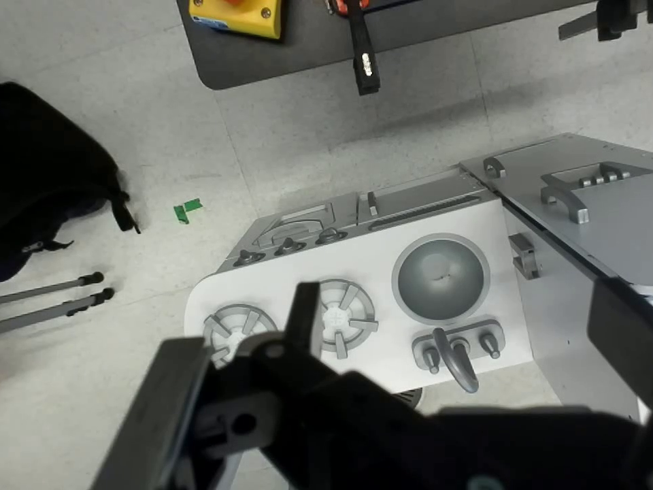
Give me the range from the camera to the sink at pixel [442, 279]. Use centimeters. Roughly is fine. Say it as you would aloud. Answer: eighty-five centimetres
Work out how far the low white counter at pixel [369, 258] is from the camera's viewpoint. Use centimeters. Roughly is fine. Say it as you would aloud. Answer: eighty-three centimetres
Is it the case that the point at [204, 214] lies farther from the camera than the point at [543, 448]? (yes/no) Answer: yes
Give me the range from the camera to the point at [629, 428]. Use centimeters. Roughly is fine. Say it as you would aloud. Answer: nine centimetres
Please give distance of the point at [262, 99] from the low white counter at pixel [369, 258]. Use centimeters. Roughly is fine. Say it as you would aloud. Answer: fifty-eight centimetres
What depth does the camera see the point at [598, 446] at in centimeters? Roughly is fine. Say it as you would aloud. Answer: eight centimetres
